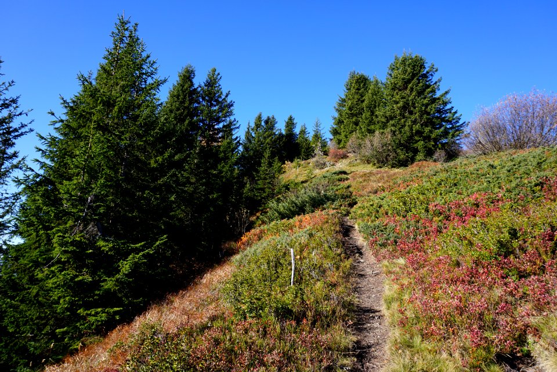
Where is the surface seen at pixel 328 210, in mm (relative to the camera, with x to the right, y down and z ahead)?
(3232, 1606, 15531)

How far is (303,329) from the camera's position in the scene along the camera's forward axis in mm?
5840

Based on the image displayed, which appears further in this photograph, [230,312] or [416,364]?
[230,312]

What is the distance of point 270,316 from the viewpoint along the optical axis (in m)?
6.05

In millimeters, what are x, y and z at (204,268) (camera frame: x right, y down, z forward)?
(-4329, 4805, 13953)

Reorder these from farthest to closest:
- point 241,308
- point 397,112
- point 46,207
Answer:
point 397,112 > point 46,207 > point 241,308

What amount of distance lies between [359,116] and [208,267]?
34236 millimetres

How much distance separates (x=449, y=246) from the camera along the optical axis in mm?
7730

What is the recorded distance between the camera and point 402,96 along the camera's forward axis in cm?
2781

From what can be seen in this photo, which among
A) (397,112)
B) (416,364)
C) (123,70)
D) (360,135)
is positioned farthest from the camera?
(360,135)

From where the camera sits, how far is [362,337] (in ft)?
19.0

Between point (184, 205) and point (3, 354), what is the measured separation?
8677 mm

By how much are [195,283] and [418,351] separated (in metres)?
9.72

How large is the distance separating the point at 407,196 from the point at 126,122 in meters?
14.8

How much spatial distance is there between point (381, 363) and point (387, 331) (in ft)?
3.64

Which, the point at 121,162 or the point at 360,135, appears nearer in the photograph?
the point at 121,162

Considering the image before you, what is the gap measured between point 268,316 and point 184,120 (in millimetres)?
17548

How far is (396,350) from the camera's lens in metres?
5.07

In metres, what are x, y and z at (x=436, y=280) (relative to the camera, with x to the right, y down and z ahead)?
(4.37, 2.60, 6.59)

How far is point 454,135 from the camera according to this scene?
24.4 m

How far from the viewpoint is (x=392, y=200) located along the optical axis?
44.2 ft

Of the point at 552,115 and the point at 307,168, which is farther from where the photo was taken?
the point at 307,168

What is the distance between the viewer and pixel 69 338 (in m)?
7.93
